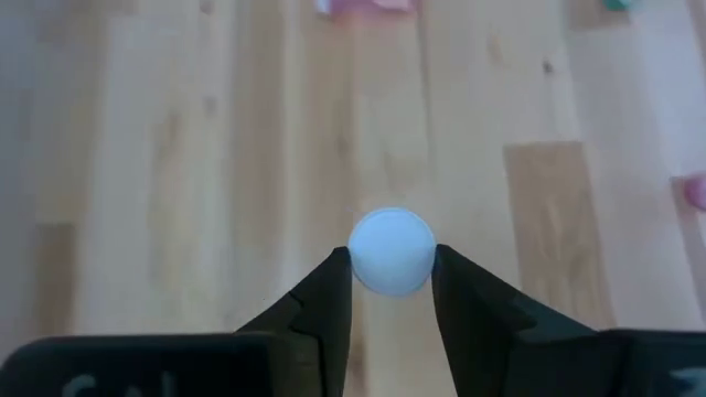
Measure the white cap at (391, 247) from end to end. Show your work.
Physical size ≈ 2.5 cm
Edges: (391, 208), (391, 294)
Size in the image = 294 - 208 = 86 px
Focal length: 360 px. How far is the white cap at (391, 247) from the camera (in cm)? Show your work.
Distance = focal length * physical size / size in the image = 360 * 2.5 / 86 = 10.5 cm
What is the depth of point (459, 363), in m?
0.082
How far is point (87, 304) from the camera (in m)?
0.212
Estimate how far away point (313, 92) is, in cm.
23.0
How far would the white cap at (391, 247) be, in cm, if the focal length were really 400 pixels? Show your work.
Distance = focal length * physical size / size in the image = 400 * 2.5 / 86 = 11.6 cm
